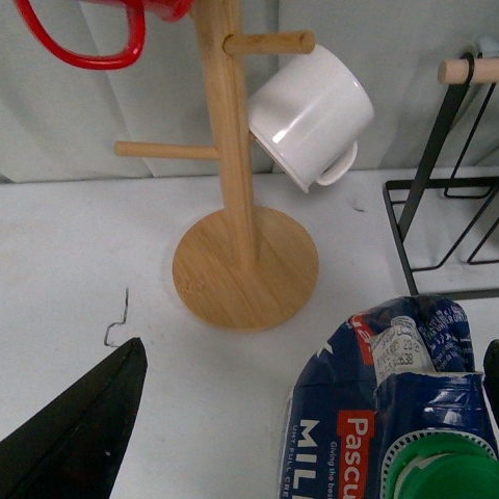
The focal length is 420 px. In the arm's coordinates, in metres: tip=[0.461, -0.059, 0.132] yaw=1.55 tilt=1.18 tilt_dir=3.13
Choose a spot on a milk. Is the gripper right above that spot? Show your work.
Milk: at (394, 417)
Going straight down, the gripper lands at: (286, 444)
Gap right in the image ≈ 0.024 m
Gap up in the image ≈ -0.012 m (measured in the arm's xy plane; from this camera angle, the point appears above the landing spot)
Image right, in the arm's axes = (cos(yaw), sin(yaw)) = (cos(1.55), sin(1.55)) = (0.021, 1.000)
Image up, in the arm's axes = (-sin(yaw), cos(yaw)) = (-1.000, 0.021)
Move = gap right × image right + gap up × image up = 0.024 × (0.021, 1.000) + (-0.012) × (-1.000, 0.021) = (0.013, 0.024) m
New position = tip + move = (0.461, -0.059) + (0.013, 0.024) = (0.474, -0.035) m
Distance to move = √(0.013² + 0.024²) = 0.027 m
Lined up (within 0.02 m)? 0.027 ≥ 0.02, so no
